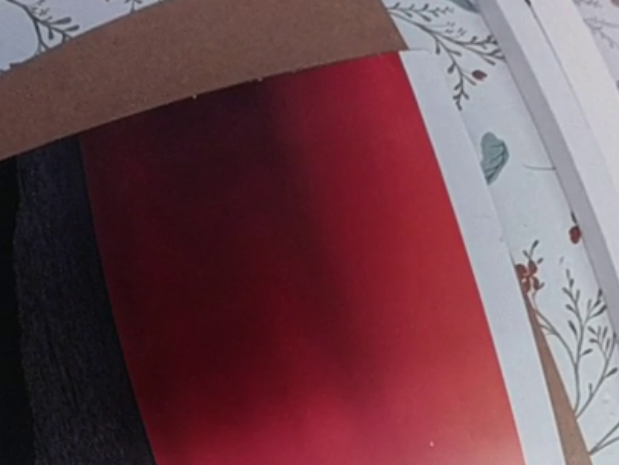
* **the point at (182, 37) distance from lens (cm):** 20
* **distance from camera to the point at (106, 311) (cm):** 18
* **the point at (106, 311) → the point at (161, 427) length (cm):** 5
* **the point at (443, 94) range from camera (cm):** 20
